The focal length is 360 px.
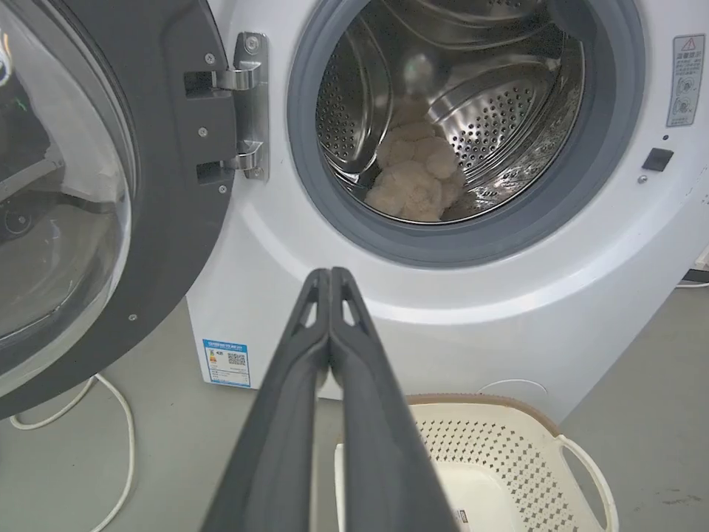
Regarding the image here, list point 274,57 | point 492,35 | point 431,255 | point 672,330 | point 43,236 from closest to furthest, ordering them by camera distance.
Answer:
1. point 43,236
2. point 274,57
3. point 431,255
4. point 492,35
5. point 672,330

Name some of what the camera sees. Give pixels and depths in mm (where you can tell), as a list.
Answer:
- plush toy [415,174]: 665 mm
- looping cable [131,425]

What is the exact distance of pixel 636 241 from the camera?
0.415m

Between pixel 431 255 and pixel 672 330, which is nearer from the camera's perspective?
pixel 431 255

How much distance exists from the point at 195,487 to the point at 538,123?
34.67 inches

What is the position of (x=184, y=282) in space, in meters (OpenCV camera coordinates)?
(-0.175, 0.016, 0.363)

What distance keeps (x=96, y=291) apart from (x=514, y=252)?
0.429 m

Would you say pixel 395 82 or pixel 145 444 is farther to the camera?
pixel 395 82

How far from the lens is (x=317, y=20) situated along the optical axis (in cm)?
32.6

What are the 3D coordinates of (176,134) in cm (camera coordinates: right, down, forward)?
(-14.7, -10.9, 29.6)

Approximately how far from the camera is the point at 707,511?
0.559m

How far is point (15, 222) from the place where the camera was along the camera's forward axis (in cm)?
25.7

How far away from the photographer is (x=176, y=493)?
1.605 feet

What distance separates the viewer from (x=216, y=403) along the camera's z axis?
1.977ft

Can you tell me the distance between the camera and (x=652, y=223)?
40.4 cm

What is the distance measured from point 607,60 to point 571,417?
0.603m

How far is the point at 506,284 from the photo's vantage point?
46.9 centimetres

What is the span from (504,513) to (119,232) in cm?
61.7
